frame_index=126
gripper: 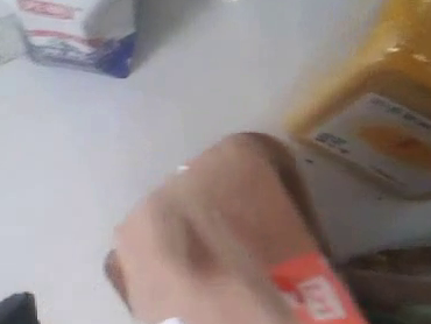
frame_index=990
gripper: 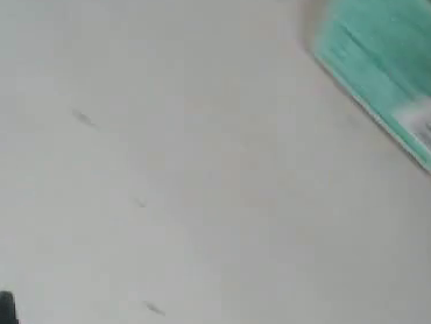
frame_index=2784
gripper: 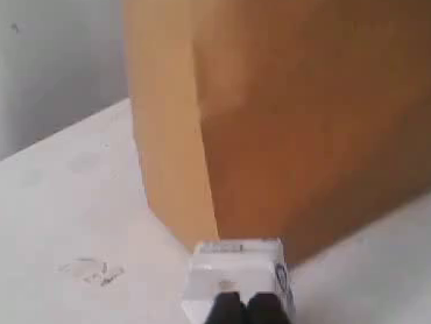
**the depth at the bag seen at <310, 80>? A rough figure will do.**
33 cm

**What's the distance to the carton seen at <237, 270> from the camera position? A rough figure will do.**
28 cm

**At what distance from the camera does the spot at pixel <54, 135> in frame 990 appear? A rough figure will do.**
24 cm

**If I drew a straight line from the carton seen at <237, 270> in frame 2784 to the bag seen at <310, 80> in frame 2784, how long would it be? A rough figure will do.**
12 cm

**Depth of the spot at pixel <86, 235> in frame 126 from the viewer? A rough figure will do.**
27 cm

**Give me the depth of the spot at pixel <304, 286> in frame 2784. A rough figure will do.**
40 cm

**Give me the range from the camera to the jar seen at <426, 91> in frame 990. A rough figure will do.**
17 cm

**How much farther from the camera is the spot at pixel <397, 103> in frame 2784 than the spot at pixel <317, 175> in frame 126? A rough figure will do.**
9 cm

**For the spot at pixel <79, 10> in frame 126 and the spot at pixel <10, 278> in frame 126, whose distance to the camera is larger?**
the spot at pixel <10, 278> in frame 126

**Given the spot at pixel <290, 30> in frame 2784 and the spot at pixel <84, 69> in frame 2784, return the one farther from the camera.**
the spot at pixel <84, 69> in frame 2784

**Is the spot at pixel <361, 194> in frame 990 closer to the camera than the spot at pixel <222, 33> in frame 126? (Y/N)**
Y

